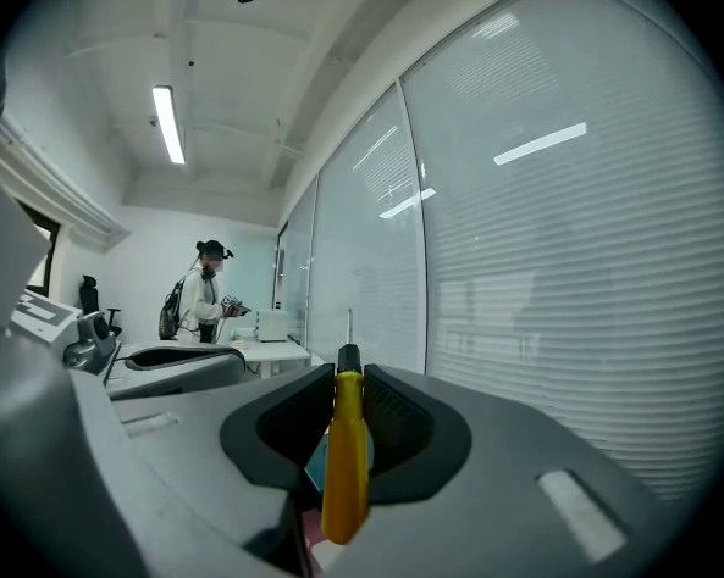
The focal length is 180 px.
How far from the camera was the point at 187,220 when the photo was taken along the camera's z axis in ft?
7.334

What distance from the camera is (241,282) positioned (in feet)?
8.907

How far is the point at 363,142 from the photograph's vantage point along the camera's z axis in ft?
3.003

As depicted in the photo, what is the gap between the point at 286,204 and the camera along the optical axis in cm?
261.6

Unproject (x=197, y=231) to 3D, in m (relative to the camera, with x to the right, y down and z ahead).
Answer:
(-2.718, -0.928, 2.334)

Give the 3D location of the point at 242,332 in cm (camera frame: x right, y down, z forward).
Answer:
(-119.2, 44.7, 163.6)

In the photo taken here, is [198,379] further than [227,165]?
No

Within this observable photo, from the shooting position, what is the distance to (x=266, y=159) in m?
2.326

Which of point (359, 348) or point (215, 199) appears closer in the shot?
point (359, 348)

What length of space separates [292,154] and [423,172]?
8.493 ft

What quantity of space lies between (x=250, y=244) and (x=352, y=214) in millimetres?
2642

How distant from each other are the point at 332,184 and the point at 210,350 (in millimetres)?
1382

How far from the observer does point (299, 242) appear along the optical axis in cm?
176.2

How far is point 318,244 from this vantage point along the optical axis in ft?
4.393

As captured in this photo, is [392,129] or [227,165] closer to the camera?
[392,129]

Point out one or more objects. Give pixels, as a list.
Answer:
- screwdriver (341, 459)
- window blinds (552, 276)

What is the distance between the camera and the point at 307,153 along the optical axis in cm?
195.4

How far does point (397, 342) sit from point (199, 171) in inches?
160.50
